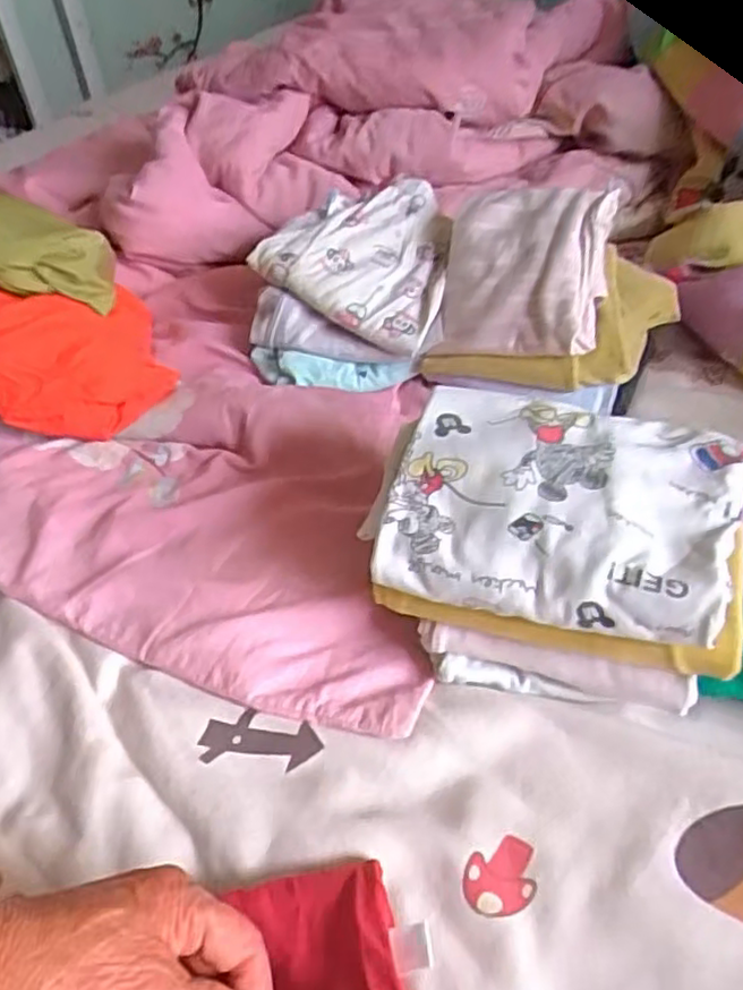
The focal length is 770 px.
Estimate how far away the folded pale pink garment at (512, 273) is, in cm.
63.4
